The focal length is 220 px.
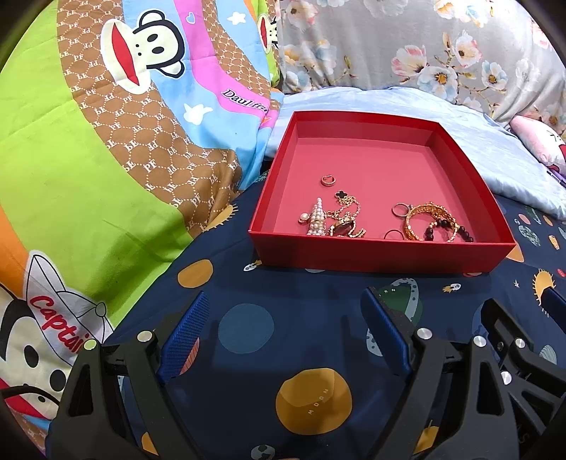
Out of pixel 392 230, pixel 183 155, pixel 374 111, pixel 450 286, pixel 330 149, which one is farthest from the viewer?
pixel 374 111

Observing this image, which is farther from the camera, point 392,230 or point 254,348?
point 392,230

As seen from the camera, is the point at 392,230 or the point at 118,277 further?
the point at 392,230

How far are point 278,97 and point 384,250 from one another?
621 millimetres

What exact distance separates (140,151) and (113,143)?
0.038 m

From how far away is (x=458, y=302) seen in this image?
0.127 m

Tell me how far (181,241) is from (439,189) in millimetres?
321

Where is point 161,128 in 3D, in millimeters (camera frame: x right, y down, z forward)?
(-168, -139, 243)

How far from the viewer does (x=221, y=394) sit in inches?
4.11

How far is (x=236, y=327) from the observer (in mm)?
144

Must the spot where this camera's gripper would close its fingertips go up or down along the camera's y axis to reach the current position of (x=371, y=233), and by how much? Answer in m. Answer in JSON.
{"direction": "up", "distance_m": 0.031}

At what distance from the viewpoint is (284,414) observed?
0.307 ft

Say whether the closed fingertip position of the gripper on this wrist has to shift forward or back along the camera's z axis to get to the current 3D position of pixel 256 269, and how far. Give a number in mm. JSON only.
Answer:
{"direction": "forward", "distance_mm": 56}

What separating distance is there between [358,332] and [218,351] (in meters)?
0.097

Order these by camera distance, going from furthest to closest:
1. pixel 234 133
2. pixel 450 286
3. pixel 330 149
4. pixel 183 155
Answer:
pixel 234 133 → pixel 330 149 → pixel 183 155 → pixel 450 286

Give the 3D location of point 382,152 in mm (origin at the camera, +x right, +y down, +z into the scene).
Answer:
(145, -113, 282)

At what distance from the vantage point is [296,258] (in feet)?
0.557

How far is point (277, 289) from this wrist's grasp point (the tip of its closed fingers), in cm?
4.0

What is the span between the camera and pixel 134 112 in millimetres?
214

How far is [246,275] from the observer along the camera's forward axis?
18.2 centimetres

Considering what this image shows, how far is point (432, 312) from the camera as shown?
12.9cm

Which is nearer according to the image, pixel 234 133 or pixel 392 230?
pixel 392 230

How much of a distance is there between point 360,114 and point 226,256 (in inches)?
10.74

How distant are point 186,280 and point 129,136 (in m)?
0.189

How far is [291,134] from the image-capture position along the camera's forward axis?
0.925 ft

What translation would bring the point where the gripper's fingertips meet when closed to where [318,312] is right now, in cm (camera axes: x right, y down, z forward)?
(2.6, 2.5, 1.8)

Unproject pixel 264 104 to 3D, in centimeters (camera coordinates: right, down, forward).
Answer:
(-4.2, -27.9, 43.0)
